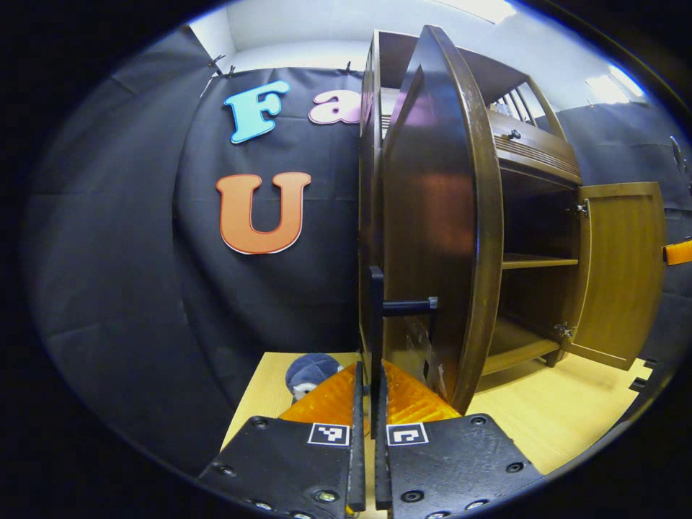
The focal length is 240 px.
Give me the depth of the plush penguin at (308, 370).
About 27.7 cm.

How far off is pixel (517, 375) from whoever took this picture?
About 41.4 cm.

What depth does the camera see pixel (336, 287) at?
About 71.3 cm.

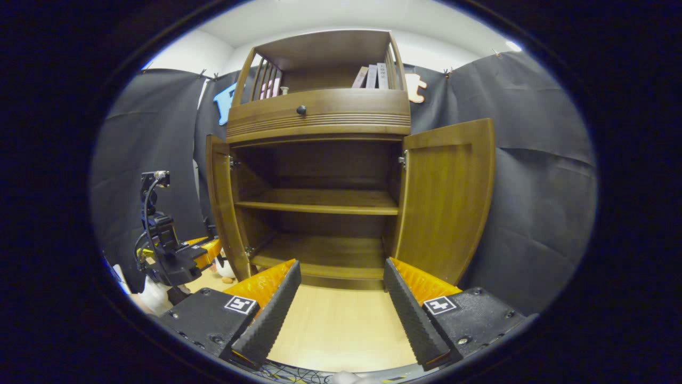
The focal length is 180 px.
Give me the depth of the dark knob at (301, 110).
About 38.5 cm.

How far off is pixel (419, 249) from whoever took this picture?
About 31.6 cm.

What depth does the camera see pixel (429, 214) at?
About 28.3 cm.

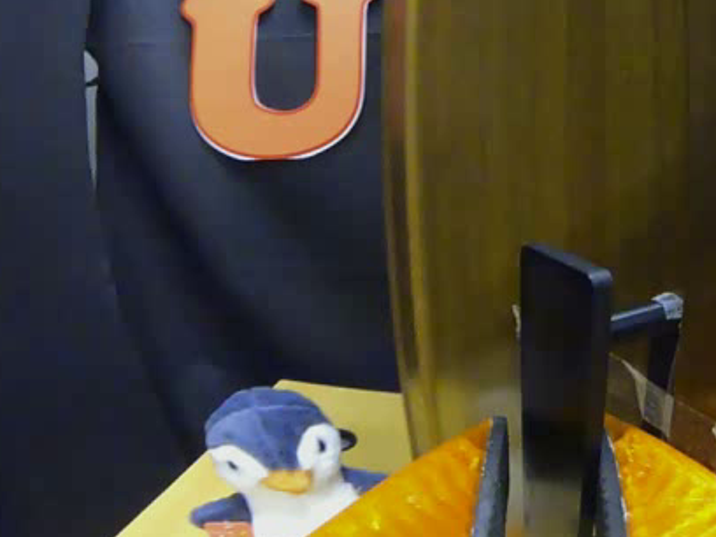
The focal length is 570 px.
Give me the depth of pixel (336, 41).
About 67.9 cm.

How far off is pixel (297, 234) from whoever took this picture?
About 77.1 cm.

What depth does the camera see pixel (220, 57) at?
About 70.9 cm.

